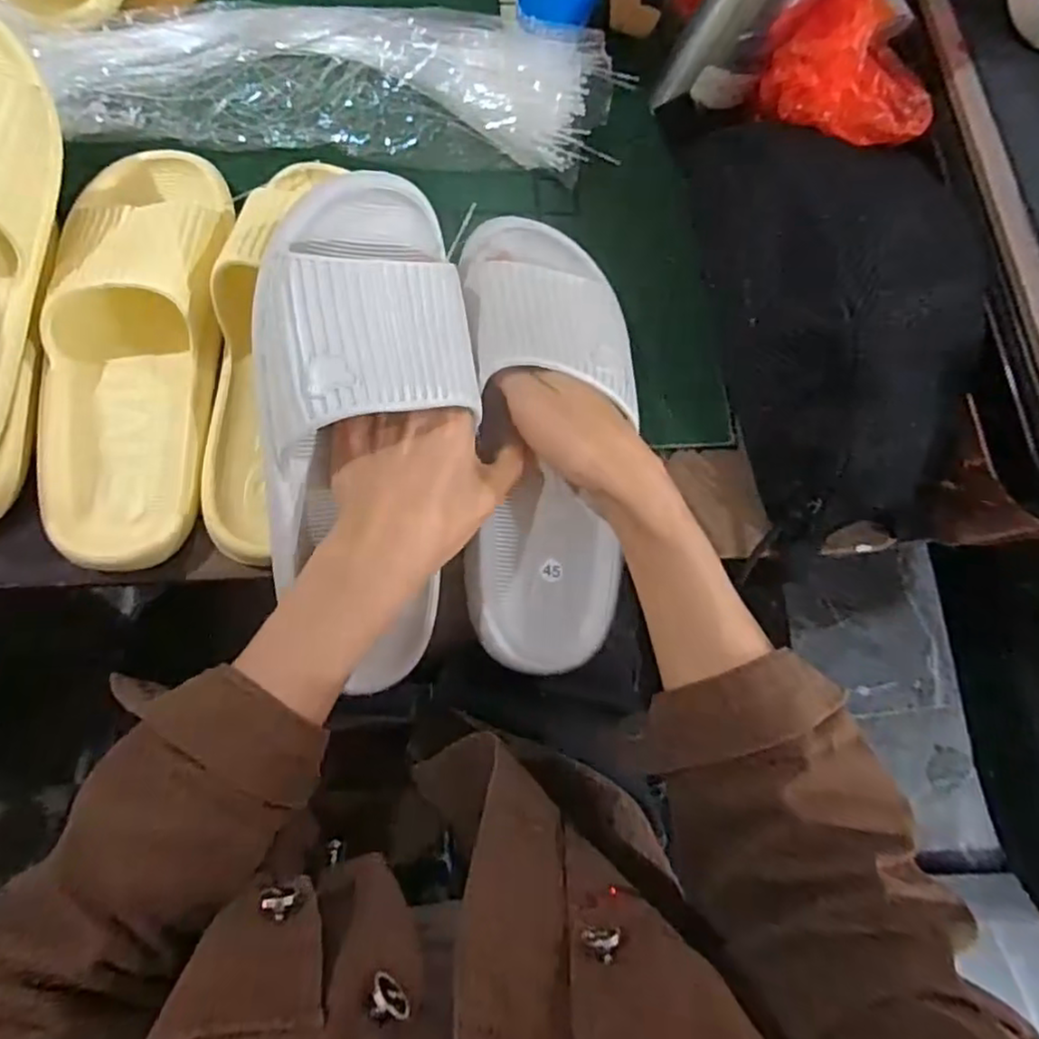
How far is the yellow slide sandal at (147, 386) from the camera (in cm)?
38.4
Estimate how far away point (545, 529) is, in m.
0.354
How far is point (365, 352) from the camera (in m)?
0.314
